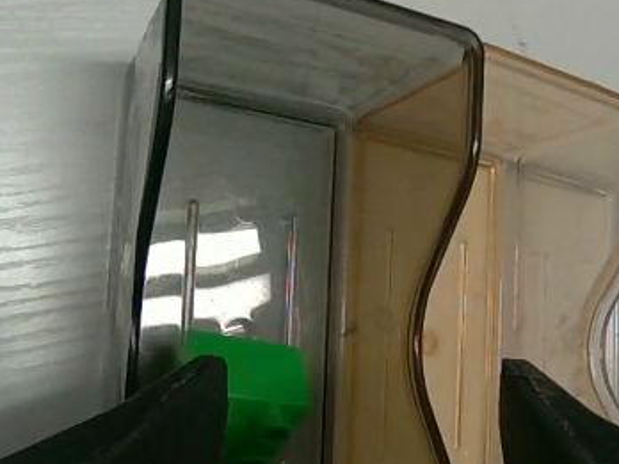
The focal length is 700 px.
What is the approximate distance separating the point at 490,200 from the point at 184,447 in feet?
0.600

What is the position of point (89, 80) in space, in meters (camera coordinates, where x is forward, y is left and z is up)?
(0.203, 0.060, 0.041)

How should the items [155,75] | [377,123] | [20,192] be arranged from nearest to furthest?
1. [155,75]
2. [20,192]
3. [377,123]

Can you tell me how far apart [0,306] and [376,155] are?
0.115 meters

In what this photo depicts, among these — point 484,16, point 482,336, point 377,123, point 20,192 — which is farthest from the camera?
point 484,16

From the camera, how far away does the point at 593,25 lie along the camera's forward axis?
0.316 meters

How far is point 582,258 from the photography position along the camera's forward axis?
0.293 m

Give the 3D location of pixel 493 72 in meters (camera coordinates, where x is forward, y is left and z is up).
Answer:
(0.197, -0.052, 0.045)

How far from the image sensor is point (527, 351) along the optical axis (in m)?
0.271

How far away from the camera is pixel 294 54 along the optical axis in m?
0.194

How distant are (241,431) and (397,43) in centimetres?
10.9

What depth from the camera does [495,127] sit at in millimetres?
244

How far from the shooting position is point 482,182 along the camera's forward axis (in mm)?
269

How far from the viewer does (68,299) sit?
0.193 m

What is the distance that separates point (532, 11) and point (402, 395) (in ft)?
0.621

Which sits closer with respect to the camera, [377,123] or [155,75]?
[155,75]

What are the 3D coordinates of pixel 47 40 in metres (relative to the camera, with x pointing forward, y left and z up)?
(0.199, 0.069, 0.051)

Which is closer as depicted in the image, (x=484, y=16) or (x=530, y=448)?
(x=530, y=448)

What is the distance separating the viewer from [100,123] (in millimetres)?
203

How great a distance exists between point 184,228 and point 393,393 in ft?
0.252

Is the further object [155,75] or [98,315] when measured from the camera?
[98,315]

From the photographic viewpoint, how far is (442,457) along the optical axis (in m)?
0.173

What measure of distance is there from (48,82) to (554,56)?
206 mm
